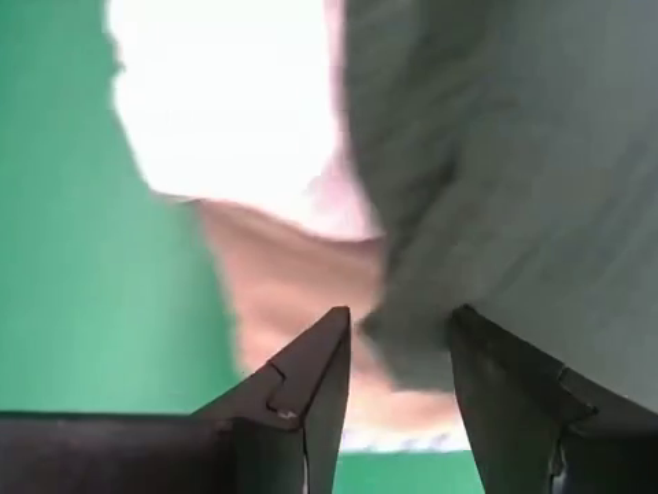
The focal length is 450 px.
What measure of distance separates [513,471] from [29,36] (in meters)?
0.246

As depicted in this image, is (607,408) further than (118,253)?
No

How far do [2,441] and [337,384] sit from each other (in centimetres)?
5.7

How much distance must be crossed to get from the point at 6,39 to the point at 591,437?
0.255 meters

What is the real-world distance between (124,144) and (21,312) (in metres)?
0.086

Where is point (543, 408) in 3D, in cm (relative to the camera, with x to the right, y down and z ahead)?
(3.0, 2.2, 6.0)

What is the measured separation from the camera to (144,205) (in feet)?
0.677

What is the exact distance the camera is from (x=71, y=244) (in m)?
0.202

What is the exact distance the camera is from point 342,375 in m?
0.090

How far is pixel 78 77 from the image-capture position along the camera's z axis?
0.669ft

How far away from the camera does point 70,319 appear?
0.201m

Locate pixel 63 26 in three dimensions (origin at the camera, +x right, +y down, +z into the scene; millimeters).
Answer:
(-119, -99, 204)

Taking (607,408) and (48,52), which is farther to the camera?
(48,52)

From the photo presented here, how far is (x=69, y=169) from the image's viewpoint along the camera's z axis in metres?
0.202

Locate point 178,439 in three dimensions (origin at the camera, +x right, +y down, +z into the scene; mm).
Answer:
(-12, 16, 36)

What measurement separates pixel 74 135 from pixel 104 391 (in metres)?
0.116

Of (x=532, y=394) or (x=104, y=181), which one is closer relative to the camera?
(x=532, y=394)

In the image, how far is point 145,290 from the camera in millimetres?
206

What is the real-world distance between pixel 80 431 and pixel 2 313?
202 millimetres

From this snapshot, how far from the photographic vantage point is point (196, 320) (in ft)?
0.684

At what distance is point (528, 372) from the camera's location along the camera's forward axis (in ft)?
0.227
